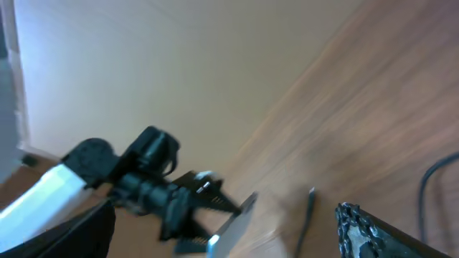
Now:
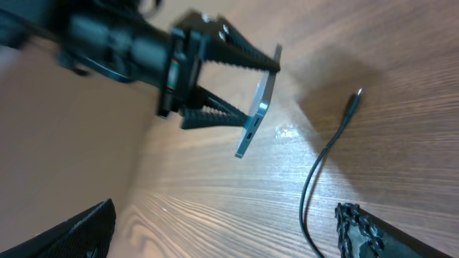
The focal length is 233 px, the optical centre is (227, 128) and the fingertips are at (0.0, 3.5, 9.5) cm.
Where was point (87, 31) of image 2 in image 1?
[129, 182]
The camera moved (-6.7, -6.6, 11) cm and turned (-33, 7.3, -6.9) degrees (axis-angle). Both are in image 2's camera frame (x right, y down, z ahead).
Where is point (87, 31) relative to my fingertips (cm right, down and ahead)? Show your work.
In image 1: (129, 182)
Lens distortion: small, but the shift is too small to rely on once the turn is undone
Depth ≈ 20.4 cm
Right of the camera = (x - centre x) × depth / focal length = (87 - 227) × 20.4 / 233 = -12.3 cm
Down from the camera = (y - centre y) × depth / focal length = (31 - 128) × 20.4 / 233 = -8.5 cm
Offset = (right, down, depth) - fingertips = (-12.3, -8.5, 20.4) - (0.0, 3.5, 9.5) = (-12.3, -12.0, 10.9) cm
Between the fingers? no
